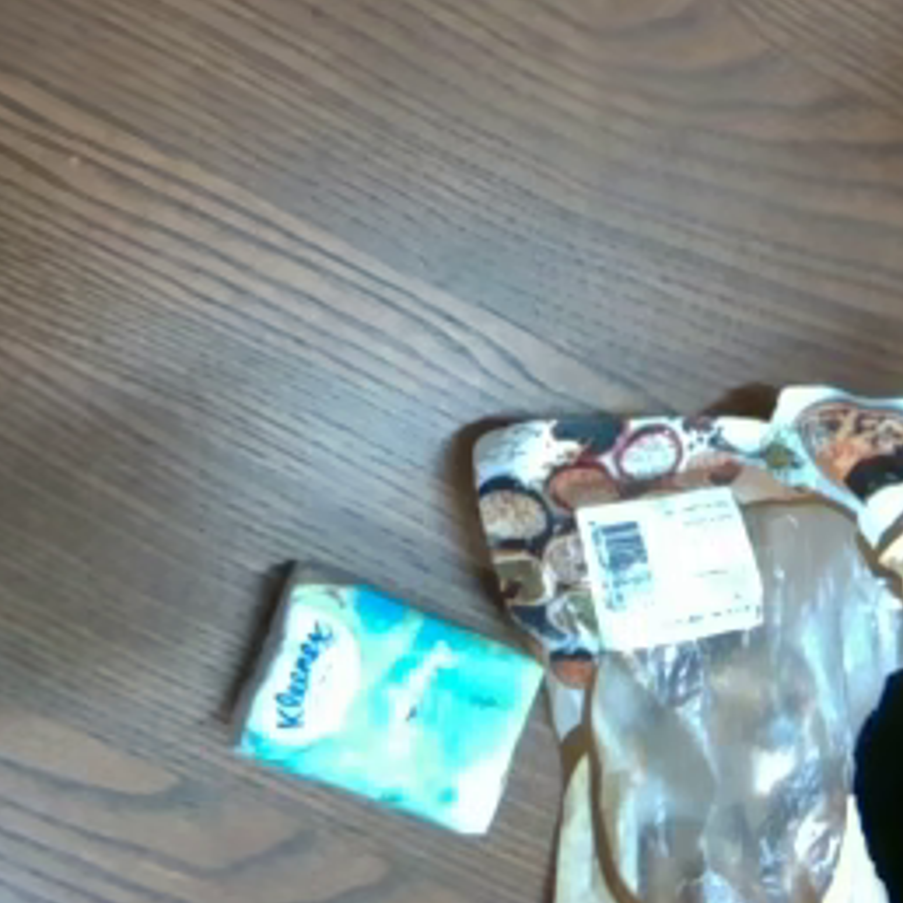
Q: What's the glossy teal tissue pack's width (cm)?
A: Best guess: 5.1 cm.
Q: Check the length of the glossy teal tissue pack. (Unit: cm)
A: Around 7.6 cm, longest side.
